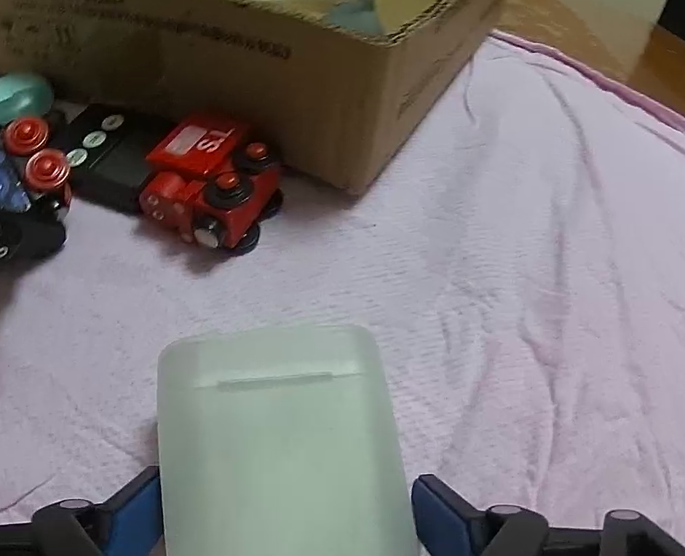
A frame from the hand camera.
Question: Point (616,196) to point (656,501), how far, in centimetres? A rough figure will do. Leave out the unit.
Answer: 16

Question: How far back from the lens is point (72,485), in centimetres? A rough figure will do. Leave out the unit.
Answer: 15

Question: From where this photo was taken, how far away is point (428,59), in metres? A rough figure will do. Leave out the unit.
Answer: 0.22

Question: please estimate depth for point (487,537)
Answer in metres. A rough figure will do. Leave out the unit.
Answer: 0.09

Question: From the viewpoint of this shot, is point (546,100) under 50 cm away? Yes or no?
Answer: Yes

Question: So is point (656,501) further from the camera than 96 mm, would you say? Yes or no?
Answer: Yes

